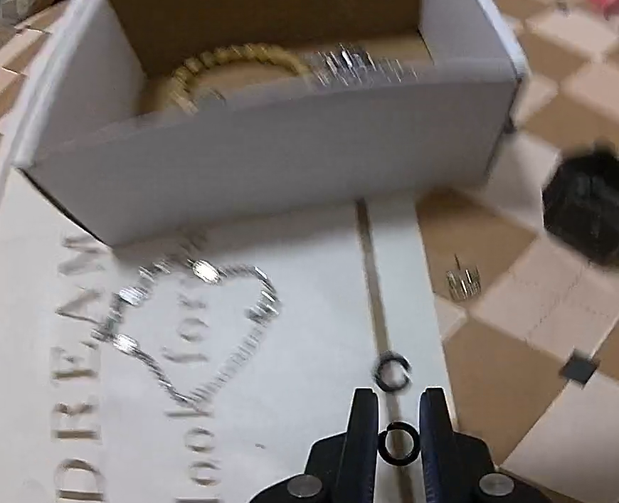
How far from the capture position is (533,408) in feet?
0.460

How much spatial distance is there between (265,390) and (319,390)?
0.021 meters

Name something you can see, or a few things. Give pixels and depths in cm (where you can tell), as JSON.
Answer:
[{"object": "black ring", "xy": [398, 444]}, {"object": "box", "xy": [278, 174], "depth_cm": 16.5}]

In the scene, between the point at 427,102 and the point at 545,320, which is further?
the point at 545,320

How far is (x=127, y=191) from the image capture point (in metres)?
0.160

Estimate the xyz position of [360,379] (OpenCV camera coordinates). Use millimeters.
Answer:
(18, 47, 156)

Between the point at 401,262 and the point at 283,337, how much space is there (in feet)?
0.183

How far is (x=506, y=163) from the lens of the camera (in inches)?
7.35

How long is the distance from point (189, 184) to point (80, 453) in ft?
0.406

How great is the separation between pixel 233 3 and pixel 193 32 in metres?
0.029

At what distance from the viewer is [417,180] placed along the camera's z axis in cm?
17.7

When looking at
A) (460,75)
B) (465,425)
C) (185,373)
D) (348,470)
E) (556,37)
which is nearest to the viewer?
(348,470)

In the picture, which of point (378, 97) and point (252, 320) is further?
point (252, 320)

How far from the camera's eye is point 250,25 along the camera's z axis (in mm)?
223

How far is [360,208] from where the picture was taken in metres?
0.187

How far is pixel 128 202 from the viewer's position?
16.7 centimetres

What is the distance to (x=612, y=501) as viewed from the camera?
0.117 metres

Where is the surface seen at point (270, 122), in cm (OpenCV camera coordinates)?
(-1.4, -4.1, 13.7)
